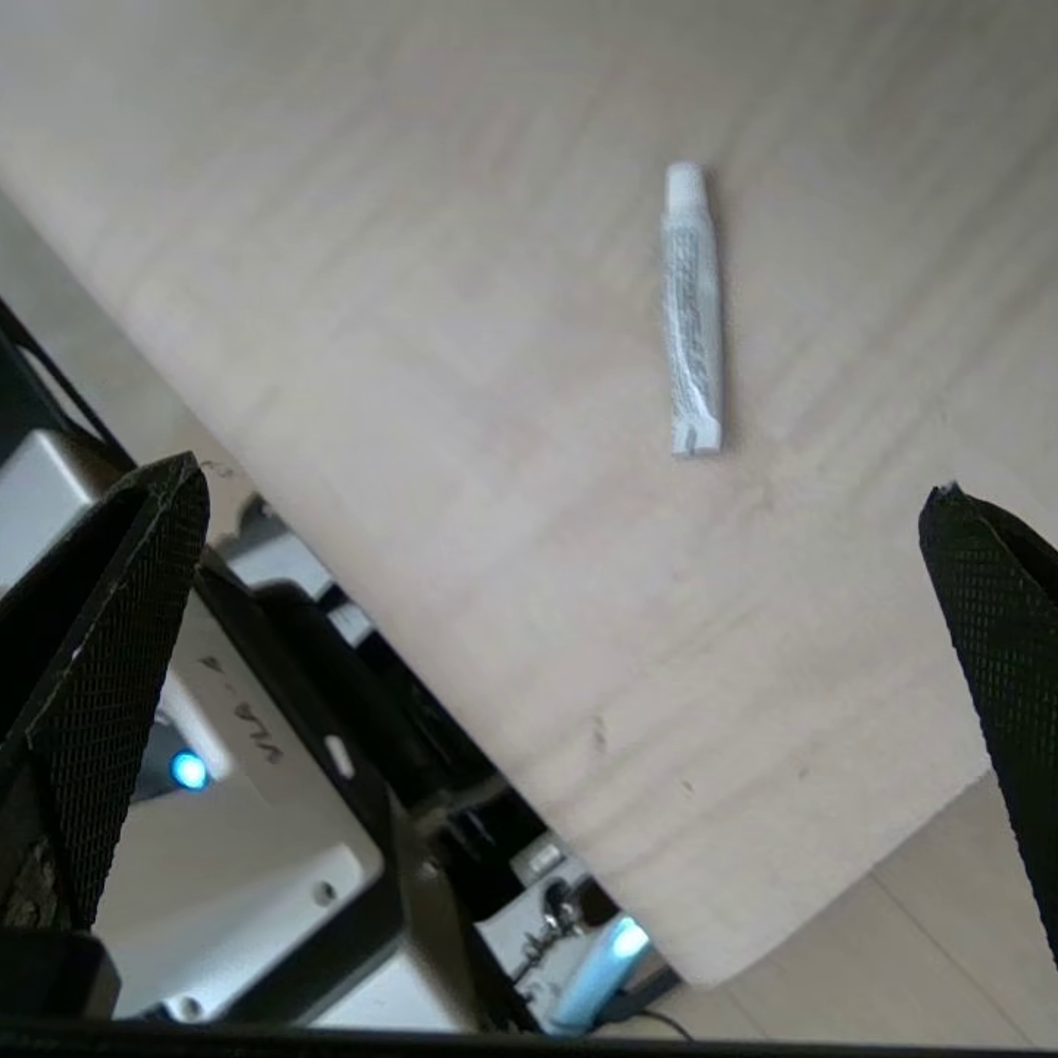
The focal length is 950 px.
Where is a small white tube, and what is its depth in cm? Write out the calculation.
Position in the image: (689, 244)
Endpoints: (684, 163), (699, 455)
Apparent size = √((699 - 684)² + (455 - 163)²) = 292 px
Actual size ≈ 7.6 cm
Depth = focal length · actual size / apparent size = 950 · 7.6 / 292 = 24.7 cm
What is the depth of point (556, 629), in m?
0.27
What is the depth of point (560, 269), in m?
0.26
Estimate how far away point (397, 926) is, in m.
0.43
